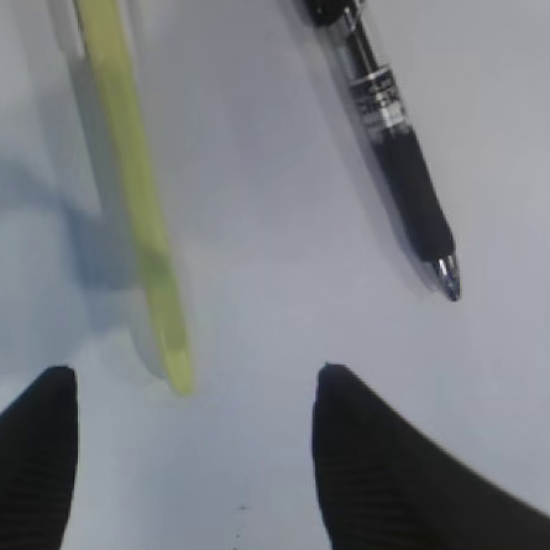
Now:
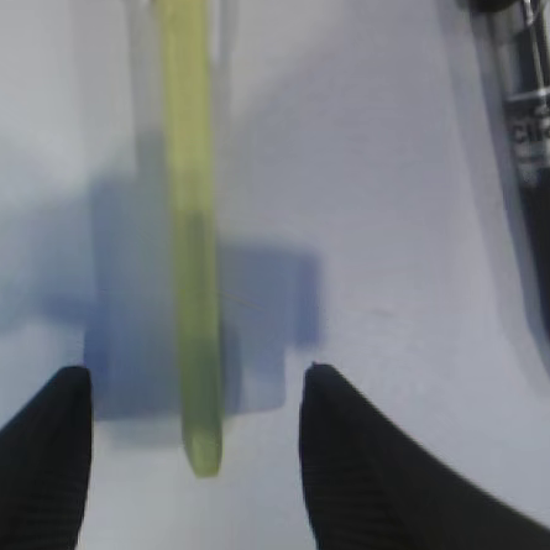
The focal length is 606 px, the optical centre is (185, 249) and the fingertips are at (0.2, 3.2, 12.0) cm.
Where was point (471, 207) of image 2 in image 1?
[341, 165]
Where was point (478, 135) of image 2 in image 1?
[335, 113]
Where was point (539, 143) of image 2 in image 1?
[376, 112]
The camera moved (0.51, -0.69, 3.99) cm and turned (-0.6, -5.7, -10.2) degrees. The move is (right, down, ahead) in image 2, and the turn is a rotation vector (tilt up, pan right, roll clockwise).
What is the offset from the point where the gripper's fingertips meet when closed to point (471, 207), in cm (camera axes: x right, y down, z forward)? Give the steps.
In image 1: (341, 165)
Lens distortion: small
Corrected for the turn = (341, 165) rotated by (0.6, 5.7, 10.2) degrees = (421, 191)
Parallax in x = 421 - 471 = -50 px
Pixels from centre = 421 - 185 = 236 px
Depth = (focal length * move right - pixels from centre * move ahead) / parallax = (606 * 0.51 - 236 * 3.99) / (-50) = (309.06 - 941.64) / (-50) = -632.58 / (-50) = 12.7 cm
Right of the camera = (x - centre x) * depth / focal length = (471 - 185) * 12.7 / 606 = 6.0 cm
Down from the camera = (y - centre y) * depth / focal length = (207 - 249) * 12.7 / 606 = -0.9 cm
Offset = (right, down, depth) - fingertips = (6.0, -0.9, 12.7) - (0.2, 3.2, 12.0) = (5.8, -4.1, 0.7) cm
If I closed now, would that point be between the fingertips? no
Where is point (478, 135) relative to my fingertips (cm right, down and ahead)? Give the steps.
In image 1: (335, 113)
Lens distortion: small
Corrected for the turn = (335, 113) rotated by (0.6, 5.7, 10.2) degrees = (424, 137)
Parallax in x = 424 - 478 = -54 px
Pixels from centre = 424 - 185 = 239 px
Depth = (focal length * move right - pixels from centre * move ahead) / parallax = (606 * 0.51 - 239 * 3.99) / (-54) = (309.06 - 953.61) / (-54) = -644.55 / (-54) = 11.9 cm
Right of the camera = (x - centre x) * depth / focal length = (478 - 185) * 11.9 / 606 = 5.8 cm
Down from the camera = (y - centre y) * depth / focal length = (135 - 249) * 11.9 / 606 = -2.2 cm
Offset = (right, down, depth) - fingertips = (5.8, -2.2, 11.9) - (0.2, 3.2, 12.0) = (5.6, -5.4, -0.1) cm
If I closed now, would that point be between the fingertips? no
